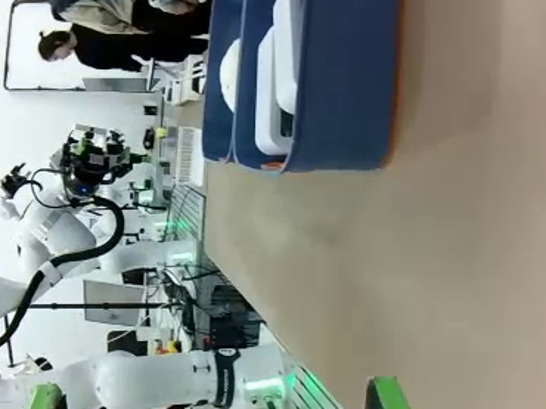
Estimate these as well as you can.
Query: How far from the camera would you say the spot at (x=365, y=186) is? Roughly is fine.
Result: Roughly 51 centimeters from the viewpoint.
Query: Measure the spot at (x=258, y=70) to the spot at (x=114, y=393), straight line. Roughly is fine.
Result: About 73 centimeters, straight-line.
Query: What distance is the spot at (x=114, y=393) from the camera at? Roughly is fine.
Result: It's 98 centimeters away.
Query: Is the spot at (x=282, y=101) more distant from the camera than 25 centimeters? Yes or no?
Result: Yes
